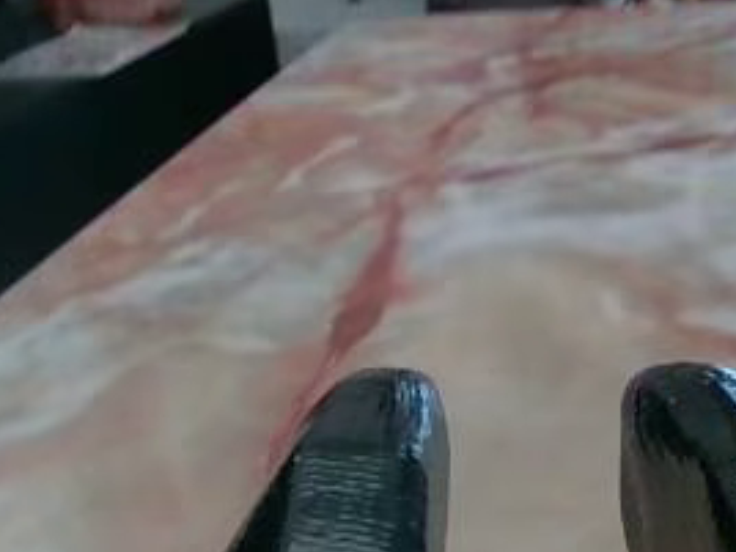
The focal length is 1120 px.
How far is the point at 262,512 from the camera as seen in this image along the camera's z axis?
2.93 inches

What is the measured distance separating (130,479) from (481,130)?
1.060 ft

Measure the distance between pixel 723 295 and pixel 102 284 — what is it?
0.794ft

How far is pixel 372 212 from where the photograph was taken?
0.494 metres

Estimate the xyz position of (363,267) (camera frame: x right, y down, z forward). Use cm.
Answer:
(0.0, -0.2, 43.9)

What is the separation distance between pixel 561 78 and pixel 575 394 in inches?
14.60

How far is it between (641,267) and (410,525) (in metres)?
0.348

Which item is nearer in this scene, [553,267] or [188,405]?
[188,405]

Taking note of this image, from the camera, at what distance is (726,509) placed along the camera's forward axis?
0.069 metres

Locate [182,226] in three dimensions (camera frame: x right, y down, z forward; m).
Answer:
(-0.081, -0.021, 0.509)

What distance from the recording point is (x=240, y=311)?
0.416 m

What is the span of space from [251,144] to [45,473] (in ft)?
1.038

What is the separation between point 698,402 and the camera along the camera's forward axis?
0.086 metres

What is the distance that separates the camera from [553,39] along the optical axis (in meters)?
0.757

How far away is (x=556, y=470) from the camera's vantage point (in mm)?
294

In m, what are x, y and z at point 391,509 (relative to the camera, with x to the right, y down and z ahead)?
(0.002, 0.015, 0.072)

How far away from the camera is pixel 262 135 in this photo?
0.627m

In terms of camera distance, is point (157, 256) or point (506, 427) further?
point (157, 256)

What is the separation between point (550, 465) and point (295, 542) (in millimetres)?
238

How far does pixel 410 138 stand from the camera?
0.587 metres
